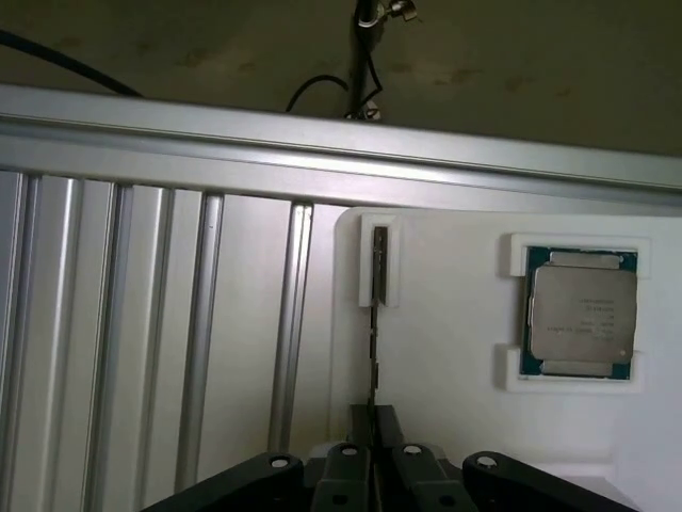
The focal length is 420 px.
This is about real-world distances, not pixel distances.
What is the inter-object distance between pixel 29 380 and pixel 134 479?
0.06m

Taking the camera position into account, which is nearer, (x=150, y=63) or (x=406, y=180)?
(x=406, y=180)

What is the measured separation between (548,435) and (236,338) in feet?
0.46

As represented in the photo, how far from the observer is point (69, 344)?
0.593ft

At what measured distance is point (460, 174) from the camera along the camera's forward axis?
186 millimetres

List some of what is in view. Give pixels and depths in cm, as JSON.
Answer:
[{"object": "smooth white plastic fixture", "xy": [448, 385], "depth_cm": 17.7}, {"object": "small white rectangular bracket", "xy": [378, 268], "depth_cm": 15.5}, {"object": "square processor chip", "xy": [581, 314], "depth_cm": 16.5}, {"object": "ram", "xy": [375, 341], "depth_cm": 17.0}, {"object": "long smooth aluminium rail", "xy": [321, 144], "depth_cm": 18.4}]

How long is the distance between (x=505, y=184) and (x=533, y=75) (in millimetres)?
1050

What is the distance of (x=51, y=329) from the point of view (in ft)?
0.59

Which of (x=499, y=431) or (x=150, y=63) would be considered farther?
(x=150, y=63)

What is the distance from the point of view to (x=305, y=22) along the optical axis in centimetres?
104.1

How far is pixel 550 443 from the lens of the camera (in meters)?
0.18

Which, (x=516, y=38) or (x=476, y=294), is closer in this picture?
(x=476, y=294)

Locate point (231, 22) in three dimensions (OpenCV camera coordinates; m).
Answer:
(-0.271, -0.595, 1.039)

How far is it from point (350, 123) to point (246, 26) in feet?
3.39

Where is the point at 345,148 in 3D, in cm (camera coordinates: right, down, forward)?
(0.2, -4.9, 18.4)

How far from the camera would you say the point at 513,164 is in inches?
7.30

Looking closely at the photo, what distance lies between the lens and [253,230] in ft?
0.60

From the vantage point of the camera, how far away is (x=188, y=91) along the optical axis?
1030 millimetres
